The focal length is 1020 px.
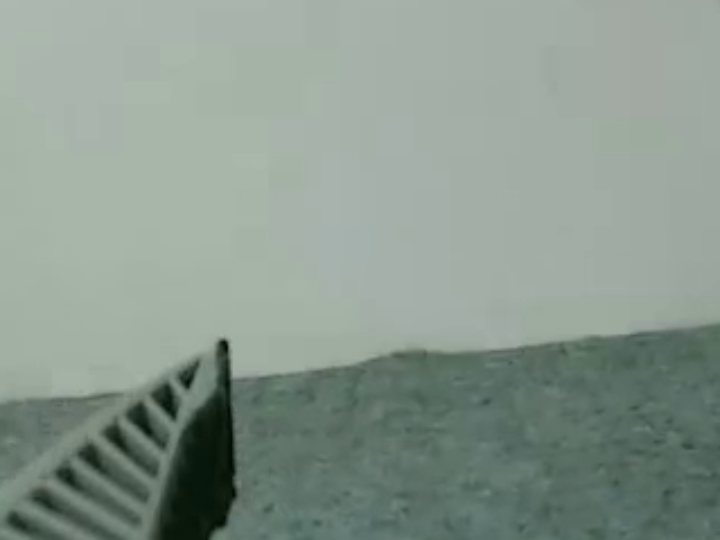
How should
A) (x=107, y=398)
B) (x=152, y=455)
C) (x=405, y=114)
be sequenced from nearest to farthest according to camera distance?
(x=152, y=455) → (x=405, y=114) → (x=107, y=398)

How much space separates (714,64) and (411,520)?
26.7 centimetres

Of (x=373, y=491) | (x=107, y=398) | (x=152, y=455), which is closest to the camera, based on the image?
(x=152, y=455)

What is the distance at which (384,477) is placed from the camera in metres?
0.507

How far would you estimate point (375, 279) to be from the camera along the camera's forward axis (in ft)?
1.921

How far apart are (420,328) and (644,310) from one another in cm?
12.5

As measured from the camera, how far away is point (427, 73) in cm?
53.2

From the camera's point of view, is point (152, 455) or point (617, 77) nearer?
point (152, 455)

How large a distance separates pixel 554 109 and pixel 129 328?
287mm

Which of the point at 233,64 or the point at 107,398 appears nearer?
the point at 233,64

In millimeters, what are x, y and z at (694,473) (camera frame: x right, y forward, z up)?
(147, 463, -89)

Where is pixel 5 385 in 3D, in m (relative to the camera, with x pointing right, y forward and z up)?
(-0.227, 0.657, -0.073)

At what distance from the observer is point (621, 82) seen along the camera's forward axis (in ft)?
1.701

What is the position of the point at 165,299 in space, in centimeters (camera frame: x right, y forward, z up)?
(-11.7, 61.3, -1.8)

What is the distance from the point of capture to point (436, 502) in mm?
482

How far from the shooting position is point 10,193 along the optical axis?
600 millimetres

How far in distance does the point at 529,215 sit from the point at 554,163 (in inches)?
1.28

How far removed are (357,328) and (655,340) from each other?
166 mm

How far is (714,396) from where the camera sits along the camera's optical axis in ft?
1.664

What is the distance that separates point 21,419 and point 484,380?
29.1cm

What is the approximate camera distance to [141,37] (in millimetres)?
548

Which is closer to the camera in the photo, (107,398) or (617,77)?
(617,77)

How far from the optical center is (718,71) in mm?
509
